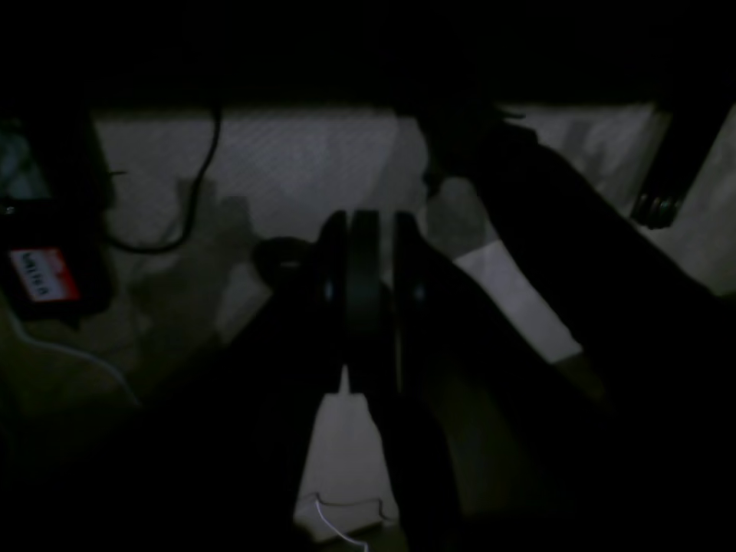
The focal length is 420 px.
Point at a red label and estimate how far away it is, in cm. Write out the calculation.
Position in the image: (43, 277)
Edge pixels: (32, 248), (56, 301)
Size in the image = √((56 - 32)² + (301 - 248)²) = 58 px
Real size ≈ 5.5 cm
Depth = focal length · real size / size in the image = 420 · 5.5 / 58 = 39.8 cm
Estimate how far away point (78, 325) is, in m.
0.44
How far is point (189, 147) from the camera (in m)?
0.39
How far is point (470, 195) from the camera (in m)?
0.51
